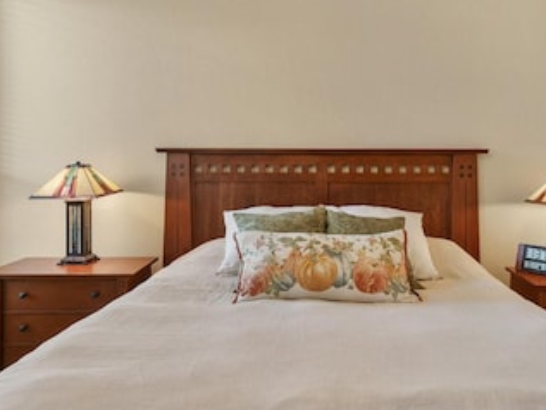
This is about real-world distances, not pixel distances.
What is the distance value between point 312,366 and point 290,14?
2374 millimetres

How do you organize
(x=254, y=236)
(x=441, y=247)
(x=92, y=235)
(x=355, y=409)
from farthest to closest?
(x=92, y=235) → (x=441, y=247) → (x=254, y=236) → (x=355, y=409)

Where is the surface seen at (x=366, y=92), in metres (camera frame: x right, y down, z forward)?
(0.58, -0.71, 3.27)

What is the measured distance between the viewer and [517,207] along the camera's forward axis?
326 centimetres

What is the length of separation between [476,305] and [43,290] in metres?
2.24

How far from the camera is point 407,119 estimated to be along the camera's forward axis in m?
3.25

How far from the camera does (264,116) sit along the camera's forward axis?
334 cm

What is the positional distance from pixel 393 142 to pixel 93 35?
1998 millimetres

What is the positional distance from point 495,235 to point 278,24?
74.4 inches

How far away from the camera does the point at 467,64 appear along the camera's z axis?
3.19 m

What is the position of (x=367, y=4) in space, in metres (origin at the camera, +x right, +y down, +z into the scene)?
(0.59, -1.25, 3.22)

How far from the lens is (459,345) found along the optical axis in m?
1.67

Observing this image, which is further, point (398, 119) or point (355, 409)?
point (398, 119)

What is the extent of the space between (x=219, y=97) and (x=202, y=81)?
146mm

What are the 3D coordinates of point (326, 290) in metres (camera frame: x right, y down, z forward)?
(0.23, 0.35, 2.23)

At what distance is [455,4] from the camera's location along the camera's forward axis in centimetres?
317

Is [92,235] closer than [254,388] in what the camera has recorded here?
No

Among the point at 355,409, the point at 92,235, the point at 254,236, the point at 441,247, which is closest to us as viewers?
the point at 355,409

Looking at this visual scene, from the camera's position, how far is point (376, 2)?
3.21 metres

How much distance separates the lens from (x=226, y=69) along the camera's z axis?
3.35 m

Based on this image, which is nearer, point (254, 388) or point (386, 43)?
point (254, 388)

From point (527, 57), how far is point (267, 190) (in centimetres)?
182

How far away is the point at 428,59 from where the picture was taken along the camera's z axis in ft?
10.5
